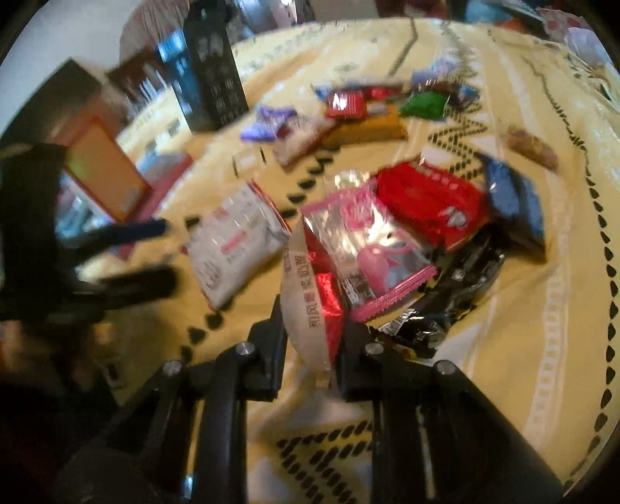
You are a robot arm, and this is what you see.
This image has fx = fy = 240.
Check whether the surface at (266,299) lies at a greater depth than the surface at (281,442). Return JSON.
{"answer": true}
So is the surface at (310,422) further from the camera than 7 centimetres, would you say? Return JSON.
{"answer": true}
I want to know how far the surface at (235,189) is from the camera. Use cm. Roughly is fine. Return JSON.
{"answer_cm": 24}
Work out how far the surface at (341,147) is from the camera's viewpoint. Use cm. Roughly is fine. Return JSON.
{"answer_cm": 23}
